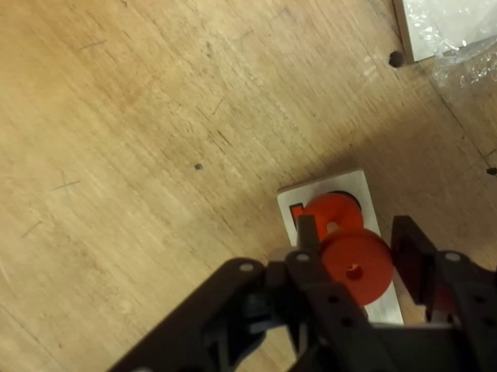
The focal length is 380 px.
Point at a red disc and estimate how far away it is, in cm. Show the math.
Location: (355, 249)
Opposite edges: (332, 233), (386, 288)
Size in the image = √((386 − 332)² + (288 − 233)²) = 77 px
Real size ≈ 3.2 cm
Depth = focal length × real size ÷ size in the image = 380 × 3.2 ÷ 77 = 15.8 cm
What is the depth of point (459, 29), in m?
0.191
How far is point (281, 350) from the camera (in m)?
0.257
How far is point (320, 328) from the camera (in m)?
0.086
